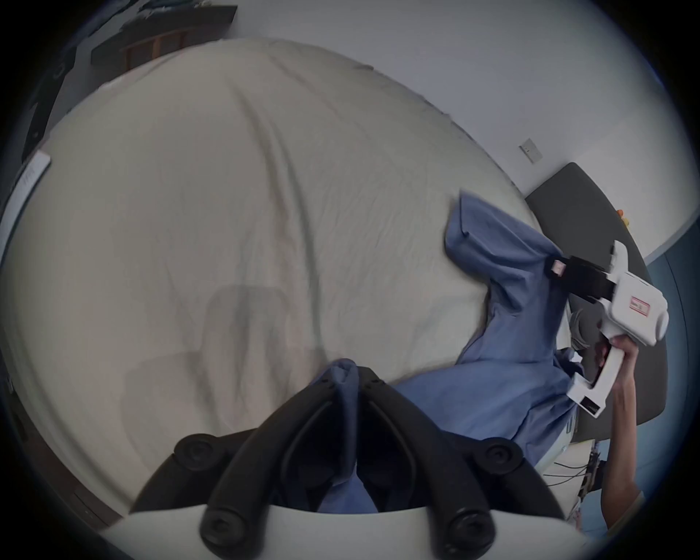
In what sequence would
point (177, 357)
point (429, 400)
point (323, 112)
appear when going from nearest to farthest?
point (177, 357), point (429, 400), point (323, 112)

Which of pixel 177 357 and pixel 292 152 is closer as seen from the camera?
pixel 177 357

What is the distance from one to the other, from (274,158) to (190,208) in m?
0.097

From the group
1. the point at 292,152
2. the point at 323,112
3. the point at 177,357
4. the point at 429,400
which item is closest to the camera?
the point at 177,357

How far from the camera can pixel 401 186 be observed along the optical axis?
9.88 inches

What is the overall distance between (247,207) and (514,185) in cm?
158.2

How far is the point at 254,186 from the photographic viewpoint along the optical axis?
0.155 metres

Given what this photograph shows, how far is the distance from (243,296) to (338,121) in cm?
29.6

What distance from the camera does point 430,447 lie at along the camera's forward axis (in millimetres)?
45

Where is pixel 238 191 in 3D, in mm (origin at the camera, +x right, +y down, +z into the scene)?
(-93, -75, 147)

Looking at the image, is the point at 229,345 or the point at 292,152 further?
the point at 292,152

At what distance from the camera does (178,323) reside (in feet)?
0.322

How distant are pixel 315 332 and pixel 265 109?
0.969 feet

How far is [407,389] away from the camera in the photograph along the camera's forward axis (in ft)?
0.476

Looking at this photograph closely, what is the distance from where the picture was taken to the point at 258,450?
4.2cm

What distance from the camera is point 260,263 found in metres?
0.136

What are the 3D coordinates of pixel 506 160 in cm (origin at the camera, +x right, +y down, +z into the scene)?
(100.4, -77.3, 93.1)

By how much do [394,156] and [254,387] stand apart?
338 mm

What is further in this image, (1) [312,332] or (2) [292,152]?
(2) [292,152]

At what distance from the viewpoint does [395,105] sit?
1.505 ft

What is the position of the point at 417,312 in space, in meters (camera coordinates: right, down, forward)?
(0.061, 0.029, 0.181)

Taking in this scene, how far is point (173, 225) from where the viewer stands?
11.4 cm

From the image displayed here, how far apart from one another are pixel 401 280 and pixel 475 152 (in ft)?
2.980
